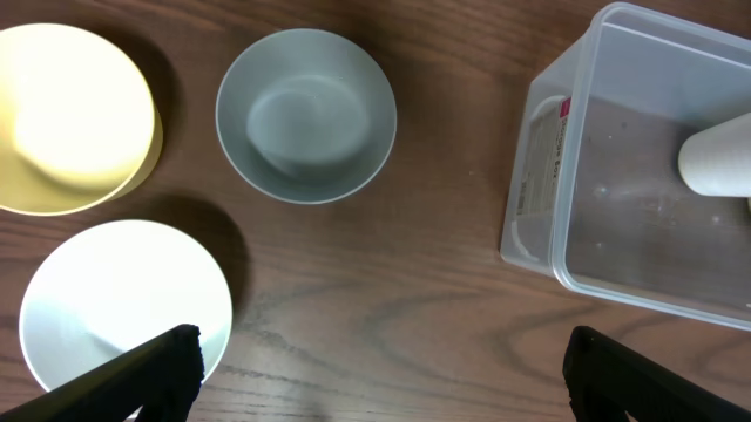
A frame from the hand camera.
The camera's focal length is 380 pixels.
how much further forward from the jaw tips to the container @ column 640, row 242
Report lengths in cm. Close to 22.2 centimeters.
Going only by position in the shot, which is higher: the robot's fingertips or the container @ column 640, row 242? The container @ column 640, row 242 is higher in the shot.
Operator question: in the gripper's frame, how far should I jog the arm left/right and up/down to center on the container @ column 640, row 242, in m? Move the gripper 0.235 meters right and 0.101 meters down.
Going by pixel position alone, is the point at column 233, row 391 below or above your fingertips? The point at column 233, row 391 appears below the fingertips in the camera image.
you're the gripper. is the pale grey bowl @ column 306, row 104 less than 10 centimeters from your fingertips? no
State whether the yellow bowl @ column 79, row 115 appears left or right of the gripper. Hmm, left.
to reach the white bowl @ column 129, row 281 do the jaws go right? no
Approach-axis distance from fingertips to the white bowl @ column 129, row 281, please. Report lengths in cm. 15.1 centimeters in the pointing direction.
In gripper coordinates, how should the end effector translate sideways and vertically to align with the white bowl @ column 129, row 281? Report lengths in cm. Move 17.8 centimeters left and 9.3 centimeters down.
